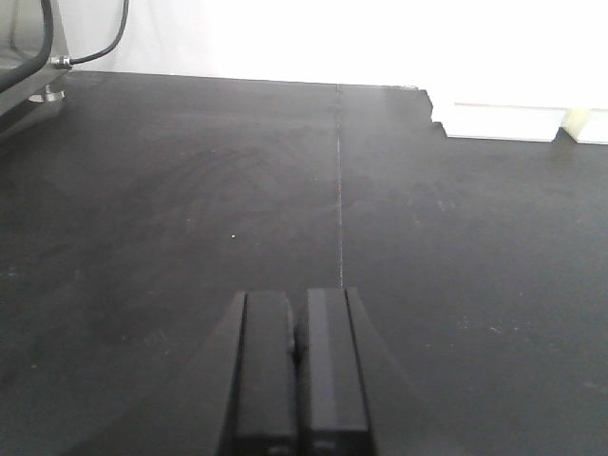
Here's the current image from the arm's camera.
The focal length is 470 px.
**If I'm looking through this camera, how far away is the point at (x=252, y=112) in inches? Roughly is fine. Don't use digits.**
Twenty-six inches

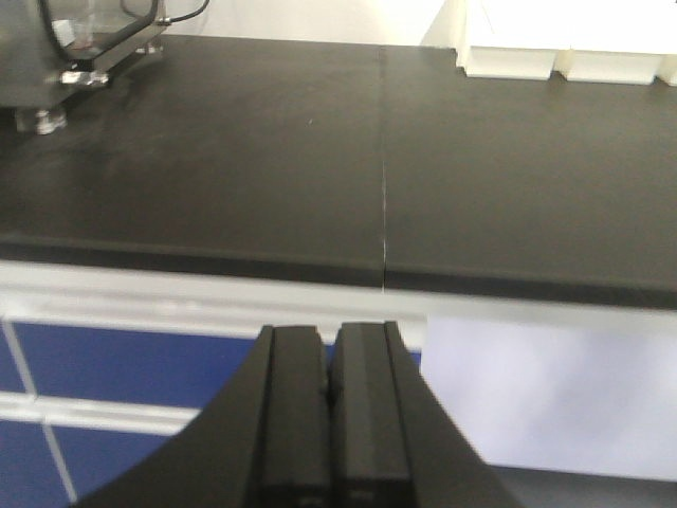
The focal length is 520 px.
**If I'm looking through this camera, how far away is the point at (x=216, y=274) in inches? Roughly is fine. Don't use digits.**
Seventeen inches

